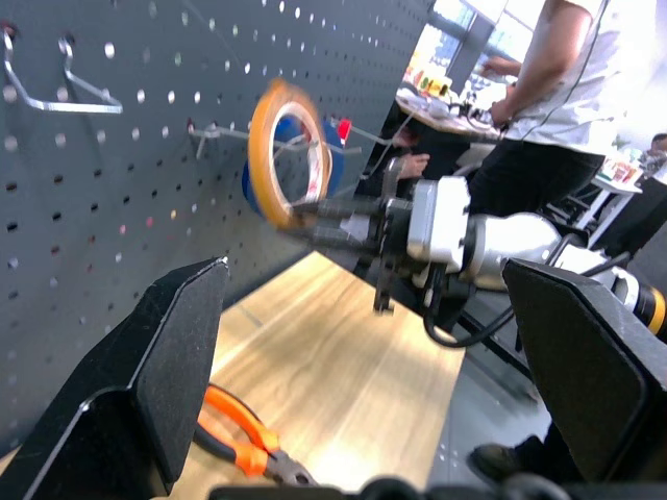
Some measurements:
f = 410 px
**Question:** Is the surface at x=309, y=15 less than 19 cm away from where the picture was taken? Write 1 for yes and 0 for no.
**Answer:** 0

